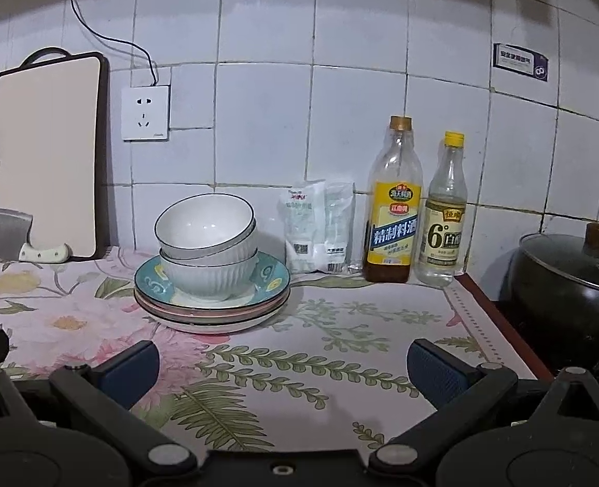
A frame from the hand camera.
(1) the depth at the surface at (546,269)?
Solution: 17.2 in
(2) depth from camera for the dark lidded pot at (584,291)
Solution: 15.3 in
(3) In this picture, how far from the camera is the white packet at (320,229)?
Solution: 23.8 in
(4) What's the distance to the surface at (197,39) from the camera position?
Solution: 21.6 in
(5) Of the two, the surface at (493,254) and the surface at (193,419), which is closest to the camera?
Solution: the surface at (193,419)
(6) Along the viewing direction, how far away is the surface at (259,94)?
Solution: 22.8 in
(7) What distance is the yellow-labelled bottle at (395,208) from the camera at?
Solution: 22.4 in
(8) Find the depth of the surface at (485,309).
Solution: 20.9 in
